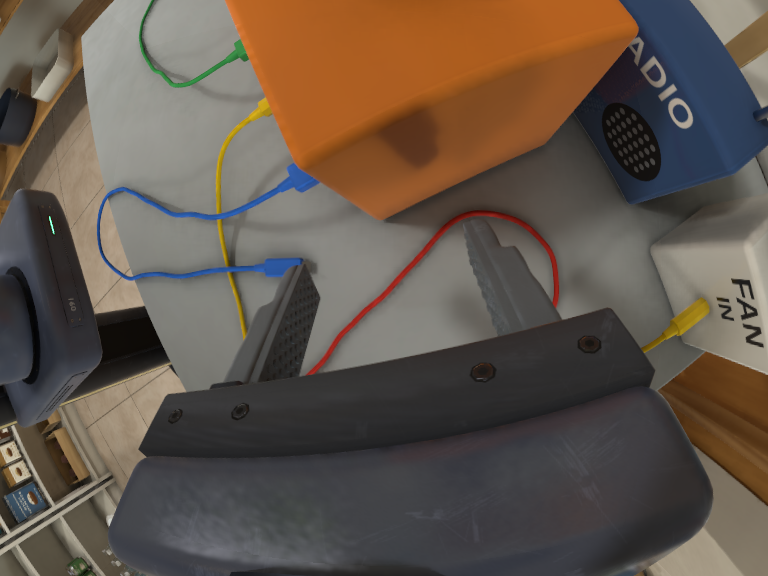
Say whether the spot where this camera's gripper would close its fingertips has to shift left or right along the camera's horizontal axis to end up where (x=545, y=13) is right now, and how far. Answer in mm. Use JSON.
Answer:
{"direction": "right", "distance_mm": 53}

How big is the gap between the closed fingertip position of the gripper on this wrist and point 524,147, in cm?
13.2

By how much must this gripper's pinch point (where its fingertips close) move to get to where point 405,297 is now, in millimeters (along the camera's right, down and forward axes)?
(14, 18, 96)

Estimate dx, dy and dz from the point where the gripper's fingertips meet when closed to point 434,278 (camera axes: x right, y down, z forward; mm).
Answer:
(34, 5, 91)

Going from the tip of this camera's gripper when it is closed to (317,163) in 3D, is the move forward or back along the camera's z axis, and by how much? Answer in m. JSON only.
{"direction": "back", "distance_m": 0.050}

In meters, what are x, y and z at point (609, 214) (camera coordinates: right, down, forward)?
(0.168, -0.055, 0.223)

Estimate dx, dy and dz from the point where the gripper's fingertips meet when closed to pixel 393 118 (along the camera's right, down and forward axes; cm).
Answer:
(0.1, -4.0, -5.7)

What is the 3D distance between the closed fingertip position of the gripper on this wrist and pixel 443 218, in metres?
0.103

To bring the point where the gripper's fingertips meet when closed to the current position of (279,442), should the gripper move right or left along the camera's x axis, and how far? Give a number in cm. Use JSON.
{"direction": "left", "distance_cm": 2.1}

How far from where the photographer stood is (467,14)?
0.090m

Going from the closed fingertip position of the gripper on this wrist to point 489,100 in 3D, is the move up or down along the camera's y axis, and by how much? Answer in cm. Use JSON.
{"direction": "up", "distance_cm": 5.5}

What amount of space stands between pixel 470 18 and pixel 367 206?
4.47 inches

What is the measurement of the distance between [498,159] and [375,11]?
0.465 ft

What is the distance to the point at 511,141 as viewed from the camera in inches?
7.07

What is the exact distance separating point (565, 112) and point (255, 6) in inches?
6.34

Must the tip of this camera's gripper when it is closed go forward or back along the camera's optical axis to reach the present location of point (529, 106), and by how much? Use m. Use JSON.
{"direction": "back", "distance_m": 0.025}

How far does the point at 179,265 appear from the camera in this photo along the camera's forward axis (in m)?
0.281

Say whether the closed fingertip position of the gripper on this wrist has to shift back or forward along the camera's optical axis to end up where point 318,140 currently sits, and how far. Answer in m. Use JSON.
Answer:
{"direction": "back", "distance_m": 0.055}

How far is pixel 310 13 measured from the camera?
0.098 metres

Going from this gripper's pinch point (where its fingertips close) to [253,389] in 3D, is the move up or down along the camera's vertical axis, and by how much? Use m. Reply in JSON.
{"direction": "down", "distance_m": 0.034}
